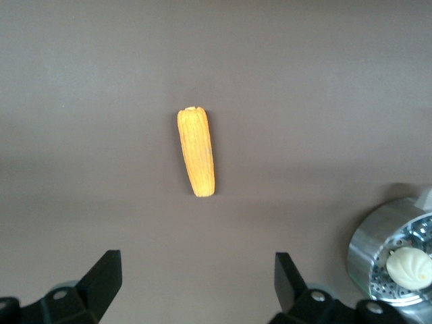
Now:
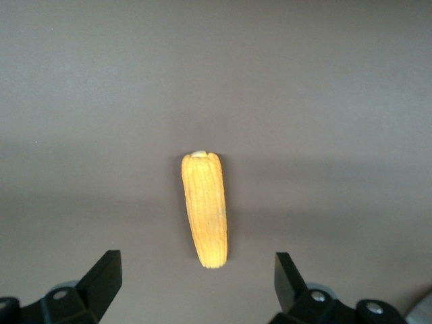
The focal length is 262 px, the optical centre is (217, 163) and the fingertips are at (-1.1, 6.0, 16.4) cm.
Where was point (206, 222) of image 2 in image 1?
[197, 159]
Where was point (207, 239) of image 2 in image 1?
[199, 173]
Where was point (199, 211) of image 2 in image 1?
[192, 151]
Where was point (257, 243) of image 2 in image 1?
[238, 179]
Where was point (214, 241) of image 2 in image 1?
[204, 174]
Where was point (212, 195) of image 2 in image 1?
[201, 138]
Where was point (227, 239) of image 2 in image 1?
[214, 174]
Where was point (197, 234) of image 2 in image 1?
[191, 169]
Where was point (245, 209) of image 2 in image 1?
[228, 152]
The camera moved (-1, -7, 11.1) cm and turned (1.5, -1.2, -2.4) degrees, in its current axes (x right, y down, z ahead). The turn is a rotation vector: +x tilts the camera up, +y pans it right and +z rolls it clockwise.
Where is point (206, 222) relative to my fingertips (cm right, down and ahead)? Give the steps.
Same point in image 1: (197, 159)
Lens distortion: small
With the camera's turn undone = (197, 159) rotated by (-1.5, 1.2, 2.4) degrees = (203, 165)
Shift in y = 165 - 222 = -57 px
Pixels from centre = 165 - 163 = 2 px
Depth = (focal length * move down - pixels from centre * move ahead) / shift = (262 * (-7) - 2 * 11.1) / (-57) = (-1834 - 22.2) / (-57) = -1856.2 / (-57) = 32.6 cm
Right of the camera = (x - centre x) * depth / focal length = (206 - 217) * 32.6 / 262 = -1.4 cm
Down from the camera = (y - centre y) * depth / focal length = (222 - 163) * 32.6 / 262 = 7.3 cm
Offset = (right, down, depth) - fingertips = (-1.4, 7.3, 32.6) - (-1.1, 6.0, 16.4) = (-0.3, 1.3, 16.2) cm
Is that point where the fingertips would close? no
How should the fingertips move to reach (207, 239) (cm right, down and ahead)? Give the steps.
Same point in image 1: (199, 173)
Lens distortion: small
With the camera's turn undone = (199, 173) rotated by (-1.5, 1.2, 2.4) degrees = (204, 179)
Shift in y = 179 - 239 = -60 px
Pixels from centre = 179 - 163 = 16 px
Depth = (focal length * move down - pixels from centre * move ahead) / shift = (262 * (-7) - 16 * 11.1) / (-60) = (-1834 - 177.6) / (-60) = -2011.6 / (-60) = 33.5 cm
Right of the camera: about -1.3 cm
Down from the camera: about 9.9 cm
Offset = (right, down, depth) - fingertips = (-1.3, 9.9, 33.5) - (-1.1, 6.0, 16.4) = (-0.2, 3.9, 17.1) cm
Is that point where the fingertips would close? no
